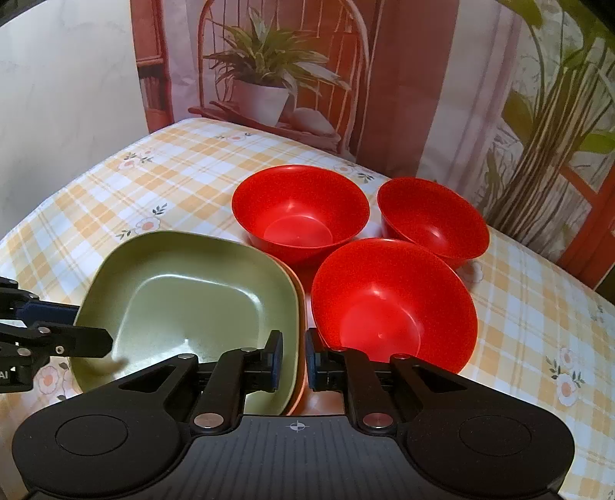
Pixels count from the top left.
Which lies at the greater depth: the point at [141, 77] or the point at [152, 187]?
Answer:
the point at [141, 77]
Need depth of the point at [474, 65] from the camera. Give it in m.
Answer:
0.257 metres
Tell me the distance from the viewpoint to the point at [171, 98]. Give it in m.
Answer:
0.651 metres
Can you estimate how far the point at [474, 65] is from the point at [378, 210]? Give it in m.
Answer:
0.263 metres
